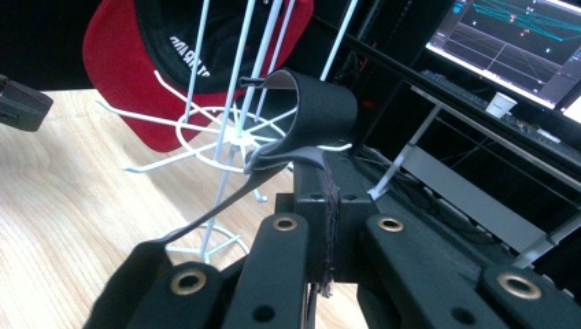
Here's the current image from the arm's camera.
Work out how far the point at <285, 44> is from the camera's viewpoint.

It's roughly 31.2 cm from the lens.

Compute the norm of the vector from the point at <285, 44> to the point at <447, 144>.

Roughly 170.9 cm.

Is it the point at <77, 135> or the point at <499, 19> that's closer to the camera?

The point at <77, 135> is closer to the camera.

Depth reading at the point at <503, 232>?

That's 144.9 cm.

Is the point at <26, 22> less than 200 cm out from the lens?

yes

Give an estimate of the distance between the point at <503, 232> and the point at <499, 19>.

~97.9 cm

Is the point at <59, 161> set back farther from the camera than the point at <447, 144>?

no

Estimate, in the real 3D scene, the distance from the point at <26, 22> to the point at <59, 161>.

Straight line: 105.8 cm.

